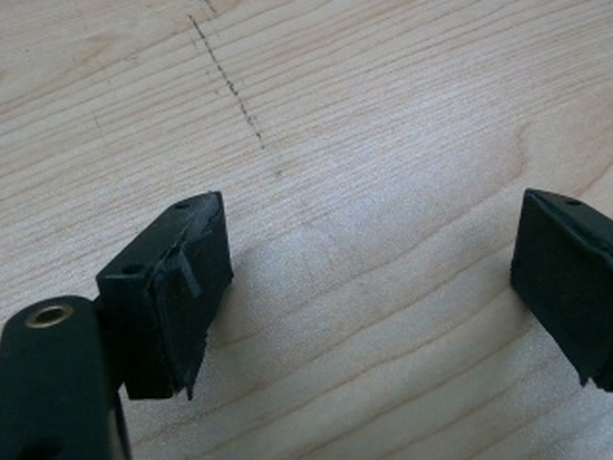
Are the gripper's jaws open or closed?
The gripper's jaws are open, with a gap between them.
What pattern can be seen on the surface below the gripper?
The surface has a wood grain pattern of wavy lines.
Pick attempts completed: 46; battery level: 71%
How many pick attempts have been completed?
46 pick attempts
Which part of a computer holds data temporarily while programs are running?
The RAM
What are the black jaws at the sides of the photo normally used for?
They are normally used for gripping and holding objects.
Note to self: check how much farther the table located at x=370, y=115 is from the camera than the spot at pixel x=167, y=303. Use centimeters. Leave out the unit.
6.2
